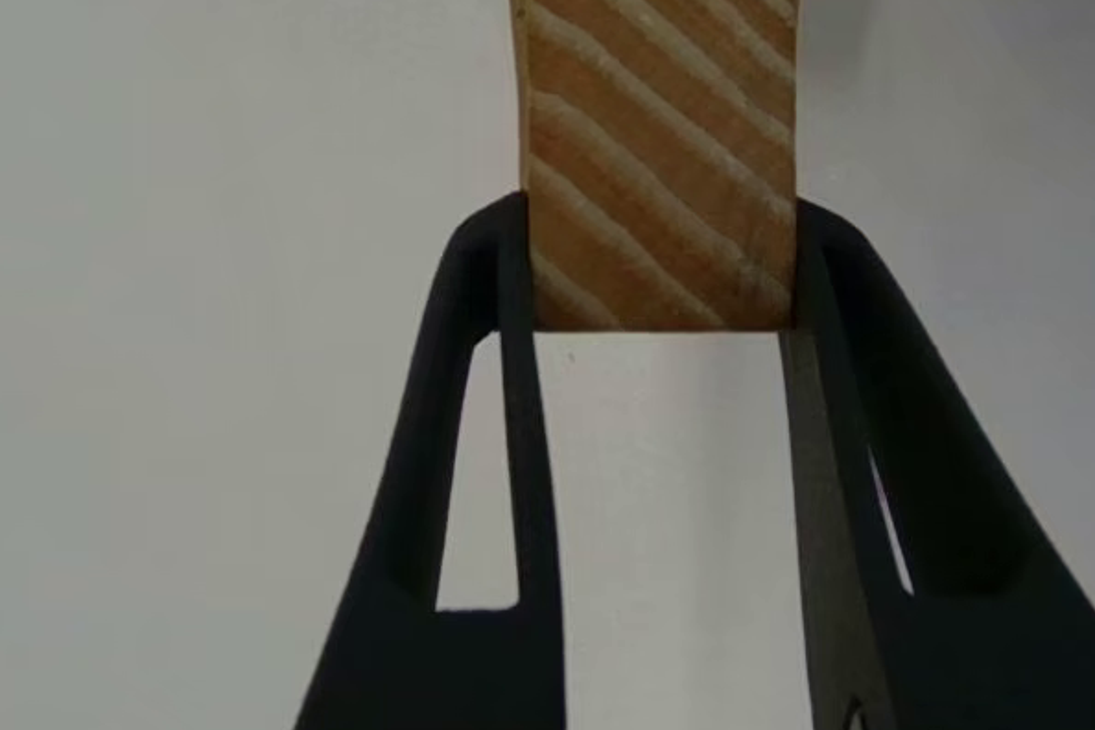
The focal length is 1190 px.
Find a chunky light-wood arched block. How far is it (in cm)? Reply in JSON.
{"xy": [657, 67], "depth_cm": 10.3}
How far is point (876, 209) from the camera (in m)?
0.18
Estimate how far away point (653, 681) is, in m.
0.28
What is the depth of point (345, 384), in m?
0.23
